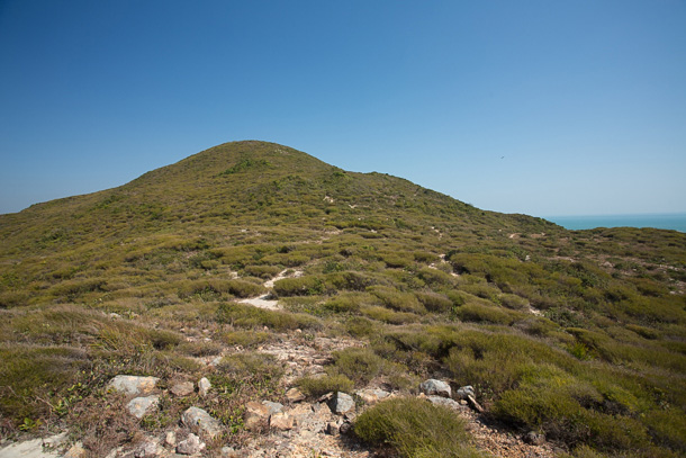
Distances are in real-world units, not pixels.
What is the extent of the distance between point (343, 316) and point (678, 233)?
126ft

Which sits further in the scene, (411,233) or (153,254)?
(411,233)

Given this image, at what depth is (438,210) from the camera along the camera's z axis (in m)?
34.2

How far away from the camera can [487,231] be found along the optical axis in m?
27.1

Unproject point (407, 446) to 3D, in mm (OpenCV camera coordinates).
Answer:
(775, 2600, 3080)

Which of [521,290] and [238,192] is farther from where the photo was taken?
[238,192]

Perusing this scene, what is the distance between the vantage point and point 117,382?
386cm

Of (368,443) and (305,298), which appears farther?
(305,298)

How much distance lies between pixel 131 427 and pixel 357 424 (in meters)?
2.91

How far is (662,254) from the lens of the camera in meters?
18.7

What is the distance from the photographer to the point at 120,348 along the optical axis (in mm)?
4547

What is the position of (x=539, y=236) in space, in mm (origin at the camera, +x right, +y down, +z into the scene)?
(20819, 835, 27281)

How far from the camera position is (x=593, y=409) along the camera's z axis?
12.2 ft

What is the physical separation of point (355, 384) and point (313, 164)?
165 ft

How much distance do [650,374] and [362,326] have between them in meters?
5.95

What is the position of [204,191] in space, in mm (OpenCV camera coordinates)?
(-19528, -5218, 36156)

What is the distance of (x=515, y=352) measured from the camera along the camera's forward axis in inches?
201

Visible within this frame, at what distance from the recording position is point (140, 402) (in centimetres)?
363

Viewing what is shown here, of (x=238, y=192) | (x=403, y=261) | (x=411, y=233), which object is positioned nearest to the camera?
(x=403, y=261)

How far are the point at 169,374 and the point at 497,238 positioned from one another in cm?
2680

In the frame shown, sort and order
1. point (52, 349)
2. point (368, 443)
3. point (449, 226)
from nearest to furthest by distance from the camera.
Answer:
point (368, 443), point (52, 349), point (449, 226)

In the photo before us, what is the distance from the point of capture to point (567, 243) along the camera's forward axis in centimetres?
2403

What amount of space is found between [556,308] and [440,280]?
4376 millimetres
